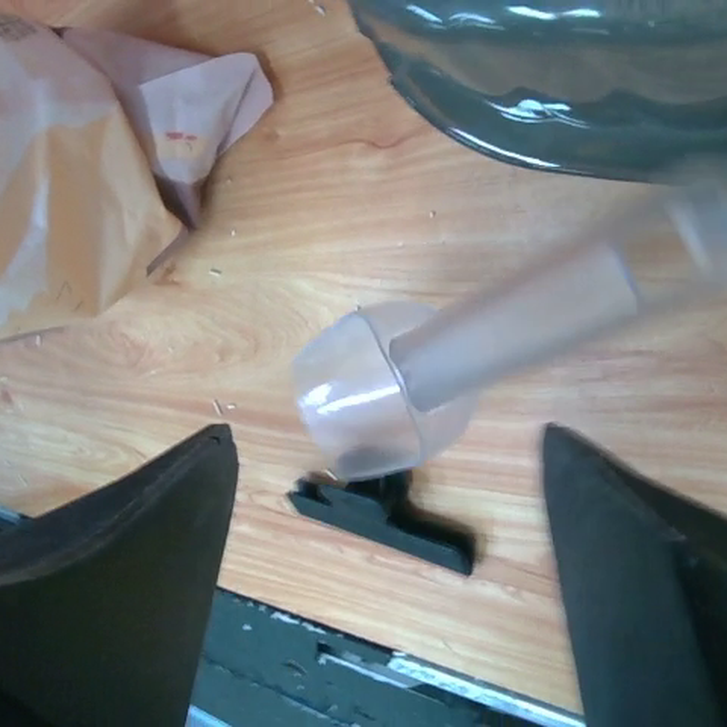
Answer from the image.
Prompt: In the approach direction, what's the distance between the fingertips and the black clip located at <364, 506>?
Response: Approx. 2.2 inches.

